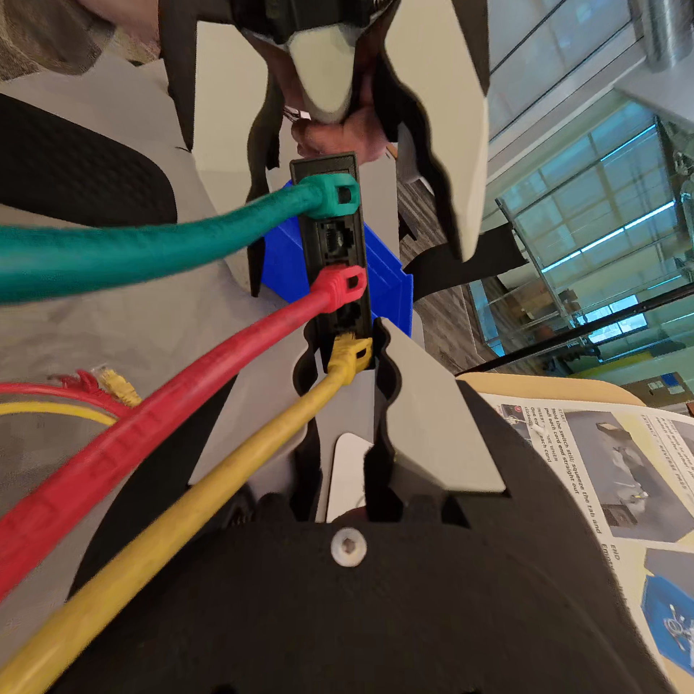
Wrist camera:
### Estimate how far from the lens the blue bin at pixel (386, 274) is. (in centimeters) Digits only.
61

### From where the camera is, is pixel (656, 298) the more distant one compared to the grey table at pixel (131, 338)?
Yes

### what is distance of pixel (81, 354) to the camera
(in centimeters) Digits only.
25

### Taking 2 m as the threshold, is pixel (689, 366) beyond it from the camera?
Yes

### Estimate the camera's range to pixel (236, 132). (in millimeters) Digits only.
105

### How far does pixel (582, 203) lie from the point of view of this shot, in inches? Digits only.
194

